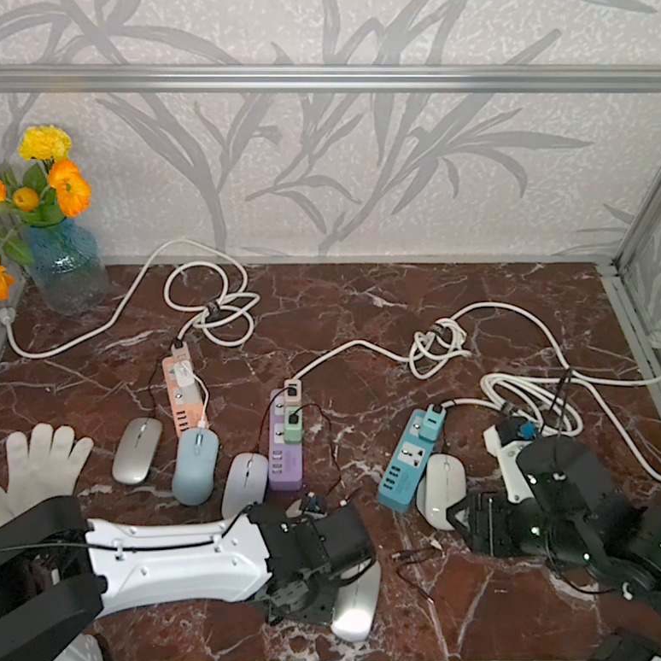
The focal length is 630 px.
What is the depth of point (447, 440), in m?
0.97
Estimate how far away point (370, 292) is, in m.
1.19
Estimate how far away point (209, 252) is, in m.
1.22
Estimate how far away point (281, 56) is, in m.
0.96
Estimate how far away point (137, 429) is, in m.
0.97
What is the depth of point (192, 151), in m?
1.09
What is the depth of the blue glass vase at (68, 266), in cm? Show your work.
True span ≈ 11.5 cm
Edges: (33, 272), (102, 260)
Apparent span = √((102 − 33)² + (272 − 260)²) = 70 px
Depth = focal length × true span / apparent span = 630 × 11.5 / 70 = 103.5 cm
